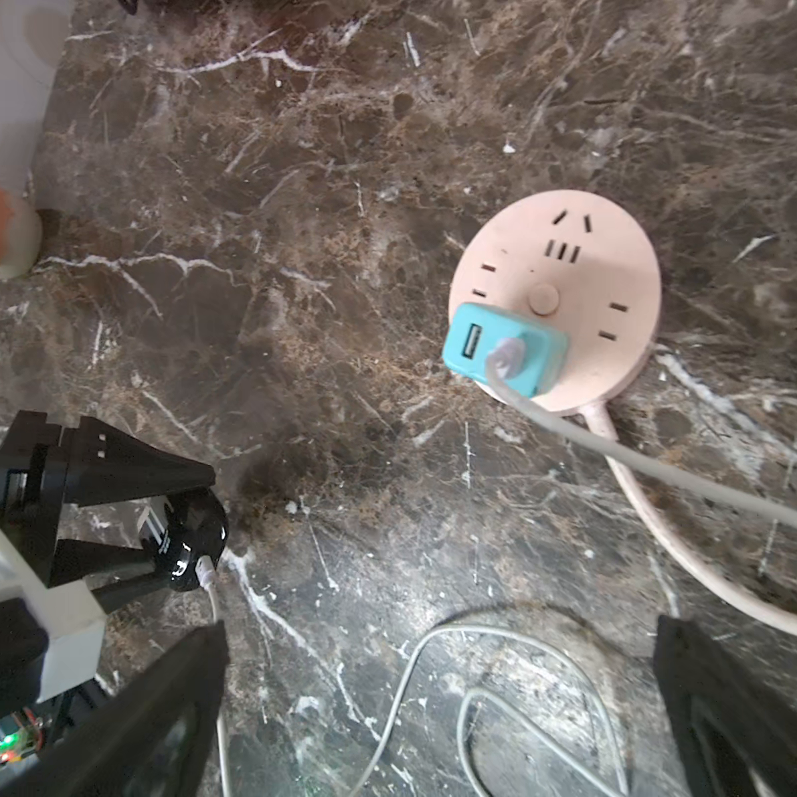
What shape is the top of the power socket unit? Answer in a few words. Round, like a disc
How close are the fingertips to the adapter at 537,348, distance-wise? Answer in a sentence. From the fingertips, the distance to the adapter at 537,348 comes to 99mm.
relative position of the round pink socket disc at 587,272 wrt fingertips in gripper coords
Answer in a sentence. In the end effector's own frame, reaching the round pink socket disc at 587,272 takes a move of 65mm right, 42mm up and 146mm forward.
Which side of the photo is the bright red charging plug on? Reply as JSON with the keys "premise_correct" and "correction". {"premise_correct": false, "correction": "The charging plug is light blue, not red; it is right of centre."}
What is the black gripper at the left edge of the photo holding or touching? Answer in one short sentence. It is at a shiny black rounded object that has a white cable plugged into it.
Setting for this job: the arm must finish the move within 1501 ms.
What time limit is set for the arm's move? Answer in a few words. 1501 ms
